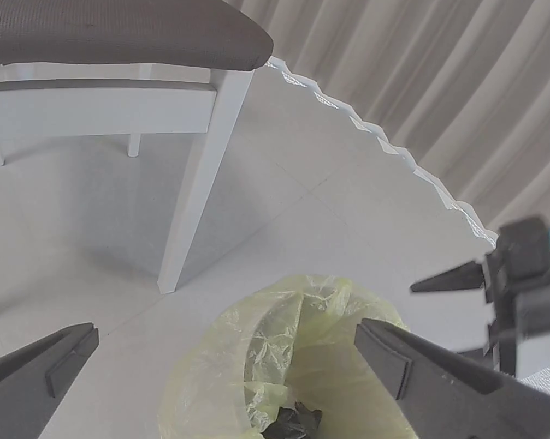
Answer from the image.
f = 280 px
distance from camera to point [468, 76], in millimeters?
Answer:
Approximately 1019 mm
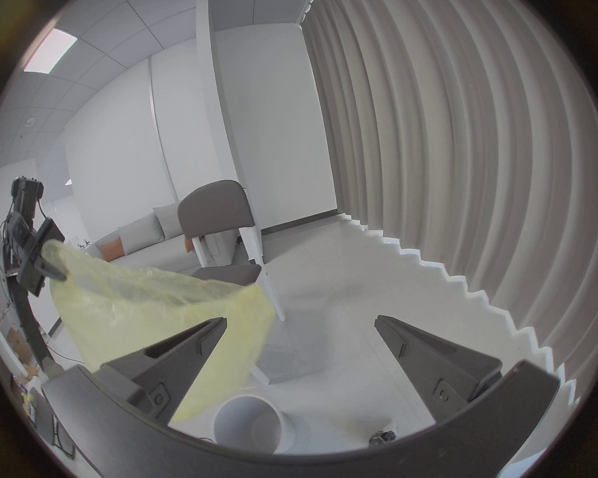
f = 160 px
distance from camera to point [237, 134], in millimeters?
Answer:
Approximately 1673 mm
